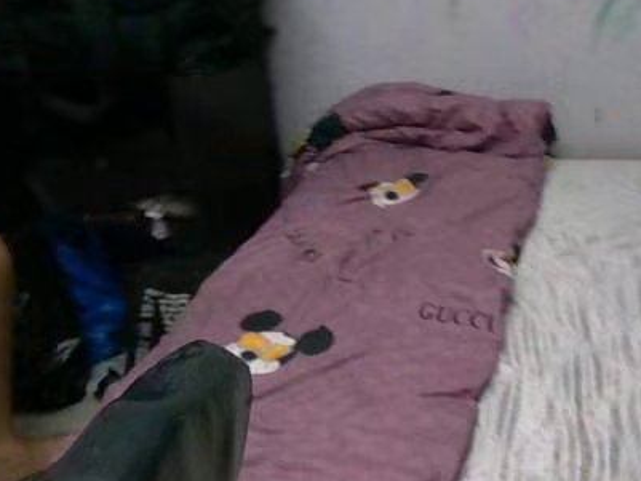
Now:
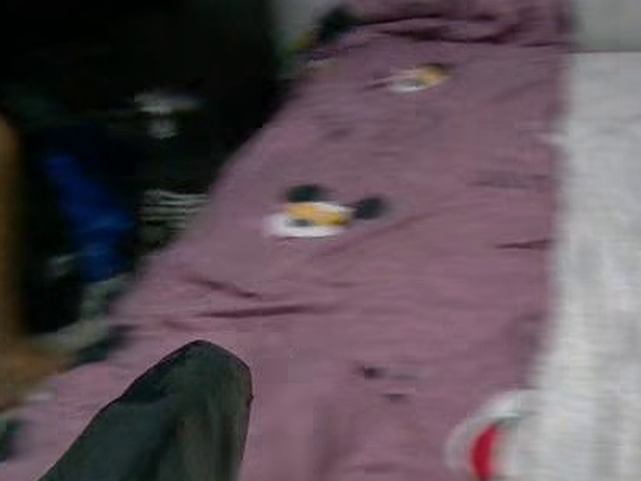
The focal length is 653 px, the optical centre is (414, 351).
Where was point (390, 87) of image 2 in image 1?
[368, 200]
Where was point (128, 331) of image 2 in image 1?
hidden
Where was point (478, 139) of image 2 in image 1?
[434, 266]
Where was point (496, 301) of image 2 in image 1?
[404, 461]
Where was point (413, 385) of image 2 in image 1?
out of view
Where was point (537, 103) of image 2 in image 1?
[501, 224]
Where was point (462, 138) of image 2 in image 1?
[419, 264]
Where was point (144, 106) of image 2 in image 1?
[145, 211]
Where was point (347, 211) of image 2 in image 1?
[293, 345]
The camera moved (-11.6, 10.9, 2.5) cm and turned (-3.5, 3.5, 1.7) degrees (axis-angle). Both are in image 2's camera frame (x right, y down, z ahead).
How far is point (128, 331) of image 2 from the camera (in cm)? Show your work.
Same point in image 1: hidden, so can't triangulate
Estimated depth ≈ 58.4 cm
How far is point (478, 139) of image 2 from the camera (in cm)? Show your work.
Same point in image 1: (434, 266)
Lens distortion: small
Corrected for the turn = (434, 266) rotated by (3.5, -3.5, -1.7) degrees = (391, 225)
Parallax in x = 391 − 478 = -87 px
Pixels from centre = 391 − 414 = -23 px
Depth = (focal length × move right − pixels from centre × move ahead) ÷ parallax = (653 × (-11.6) − (-23) × 2.5) ÷ (-87) = (-7574.8 − (-57.5)) ÷ (-87) = -7517.3 ÷ (-87) = 86.4 cm
